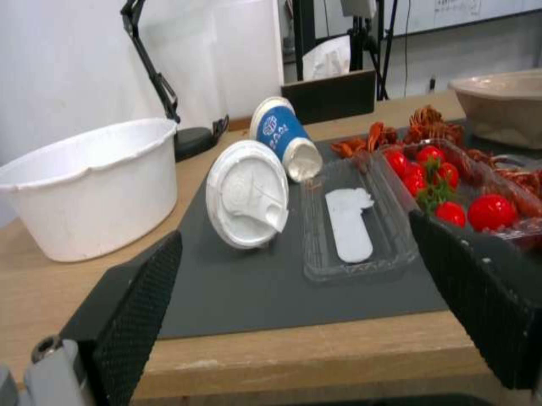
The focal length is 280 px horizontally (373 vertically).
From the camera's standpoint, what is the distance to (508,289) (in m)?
0.070

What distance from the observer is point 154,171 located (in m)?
0.367

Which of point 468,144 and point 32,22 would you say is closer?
point 468,144

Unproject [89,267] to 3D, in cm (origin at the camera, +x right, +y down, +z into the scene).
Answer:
(-22.5, 5.7, 34.1)

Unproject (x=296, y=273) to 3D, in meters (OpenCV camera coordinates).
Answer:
(0.026, 0.050, 0.270)

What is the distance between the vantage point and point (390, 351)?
193 millimetres

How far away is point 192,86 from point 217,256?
58.5 centimetres

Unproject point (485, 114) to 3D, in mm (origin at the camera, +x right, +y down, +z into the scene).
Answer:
(329, -105, 418)

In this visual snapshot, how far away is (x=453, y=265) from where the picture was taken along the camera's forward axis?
90 millimetres

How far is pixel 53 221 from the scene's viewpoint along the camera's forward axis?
1.052 feet

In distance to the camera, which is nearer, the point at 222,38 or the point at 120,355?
the point at 120,355

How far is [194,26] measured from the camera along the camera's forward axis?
73.8 centimetres

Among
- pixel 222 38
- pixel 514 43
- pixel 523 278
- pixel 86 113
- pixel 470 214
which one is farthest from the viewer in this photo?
pixel 514 43

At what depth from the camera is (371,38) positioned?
1996 mm

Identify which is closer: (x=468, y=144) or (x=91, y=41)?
(x=468, y=144)

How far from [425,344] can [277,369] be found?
0.106 metres

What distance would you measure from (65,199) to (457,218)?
409mm

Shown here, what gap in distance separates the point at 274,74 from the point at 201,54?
0.682 feet

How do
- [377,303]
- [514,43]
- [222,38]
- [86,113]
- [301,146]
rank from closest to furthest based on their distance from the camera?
[377,303]
[301,146]
[222,38]
[86,113]
[514,43]

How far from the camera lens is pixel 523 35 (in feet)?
8.183

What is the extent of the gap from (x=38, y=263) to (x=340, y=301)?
39.7 centimetres

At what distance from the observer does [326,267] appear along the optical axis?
0.266 meters
